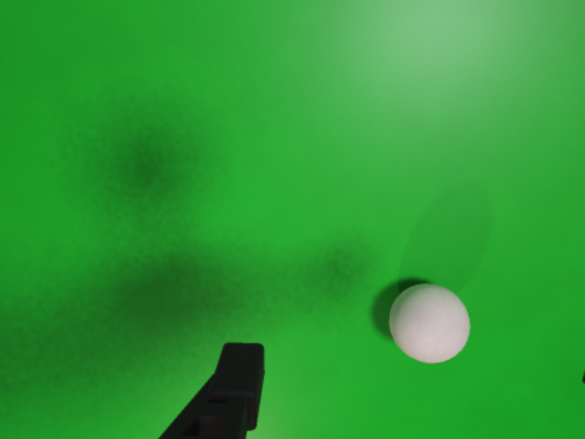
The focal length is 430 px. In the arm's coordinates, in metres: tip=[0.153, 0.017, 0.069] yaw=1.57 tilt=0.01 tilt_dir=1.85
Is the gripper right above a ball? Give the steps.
Ball: at (429, 322)
Spot straight below the gripper: (354, 207)
Error right in the picture: about 0.032 m
Error up in the picture: about -0.047 m
Picture right, in the arm's axes = (cos(yaw), sin(yaw)) = (cos(1.57), sin(1.57)) = (0.001, 1.000)
Picture up, in the arm's axes = (-sin(yaw), cos(yaw)) = (-1.000, 0.001)
Move = error right * picture right + error up * picture up = 0.032 * (0.001, 1.000) + (-0.047) * (-1.000, 0.001) = (0.047, 0.032) m
New position = tip + move = (0.153, 0.017) + (0.047, 0.032) = (0.200, 0.049) m
Length of the move = sqrt(0.047^2 + 0.032^2) = 0.057 m
Lined up (within 0.02 m)? 0.057 >= 0.02, so no
